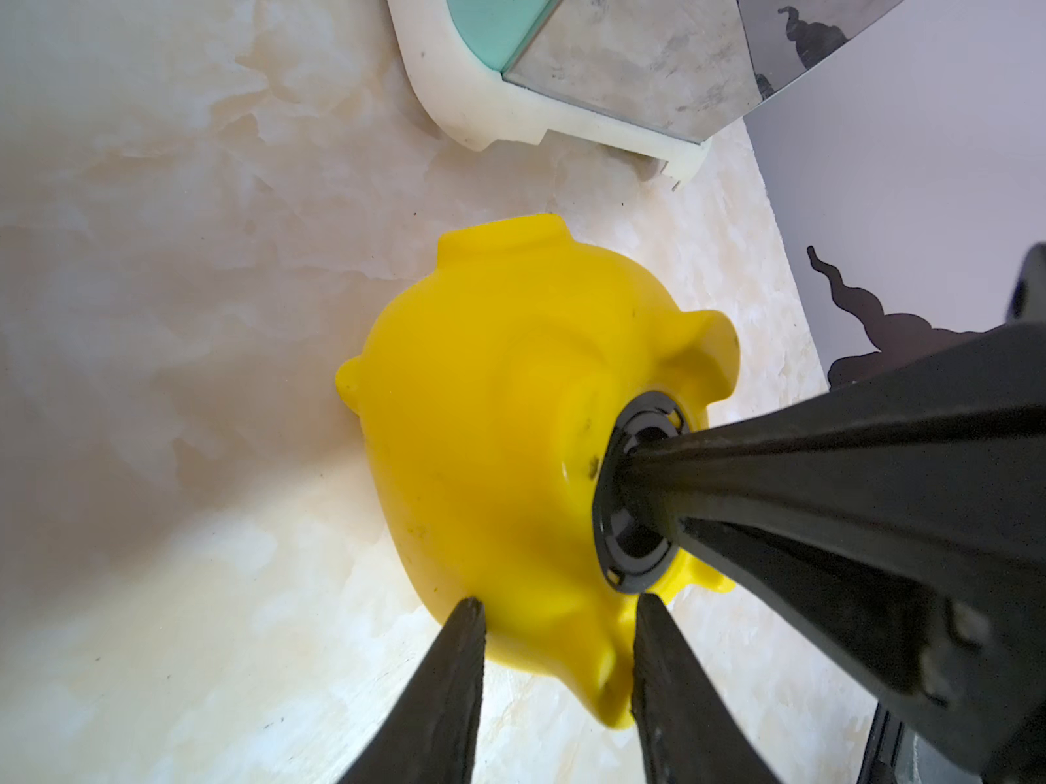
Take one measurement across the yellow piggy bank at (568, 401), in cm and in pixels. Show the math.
Physical size ≈ 9.6 cm
Edges: (440, 620), (646, 271)
Size in the image = √((646 − 440)² + (620 − 271)²) = 405 px
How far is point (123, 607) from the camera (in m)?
0.115
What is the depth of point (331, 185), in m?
0.162
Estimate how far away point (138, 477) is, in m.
0.120
